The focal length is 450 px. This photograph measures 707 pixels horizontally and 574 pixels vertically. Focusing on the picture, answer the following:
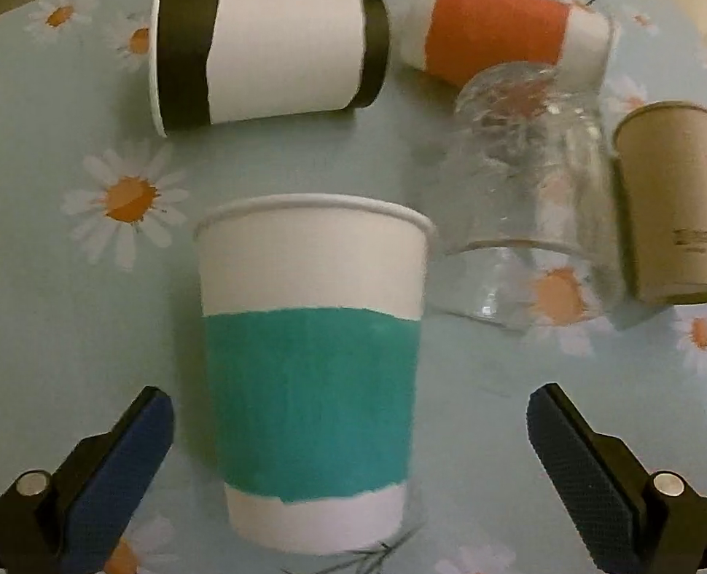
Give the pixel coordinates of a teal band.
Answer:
(308, 383)

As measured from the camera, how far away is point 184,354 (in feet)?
0.528

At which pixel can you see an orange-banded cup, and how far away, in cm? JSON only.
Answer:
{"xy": [498, 28], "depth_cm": 16.1}

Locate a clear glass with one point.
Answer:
(528, 195)

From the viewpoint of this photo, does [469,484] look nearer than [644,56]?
Yes

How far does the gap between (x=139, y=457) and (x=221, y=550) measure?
0.079 m

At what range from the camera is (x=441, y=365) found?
0.572ft

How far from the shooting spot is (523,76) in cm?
14.6

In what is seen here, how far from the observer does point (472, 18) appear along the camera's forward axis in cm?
16.4

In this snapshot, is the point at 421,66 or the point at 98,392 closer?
the point at 98,392

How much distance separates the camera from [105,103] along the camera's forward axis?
18.4cm

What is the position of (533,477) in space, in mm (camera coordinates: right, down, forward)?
(75, 80, 166)

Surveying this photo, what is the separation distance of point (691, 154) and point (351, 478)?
0.643 feet

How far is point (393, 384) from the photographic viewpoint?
0.114 meters

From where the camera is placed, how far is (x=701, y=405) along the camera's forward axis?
18.6cm

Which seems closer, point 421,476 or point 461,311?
point 421,476

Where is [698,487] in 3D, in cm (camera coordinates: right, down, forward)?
(18.6, 11.2, 17.3)

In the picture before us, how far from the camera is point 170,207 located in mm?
176

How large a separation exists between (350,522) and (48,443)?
0.411 feet

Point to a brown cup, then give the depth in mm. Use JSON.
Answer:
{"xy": [676, 210], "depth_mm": 161}

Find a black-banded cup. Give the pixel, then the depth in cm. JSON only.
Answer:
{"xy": [264, 49], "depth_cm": 14.4}

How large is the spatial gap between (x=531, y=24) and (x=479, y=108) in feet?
0.177
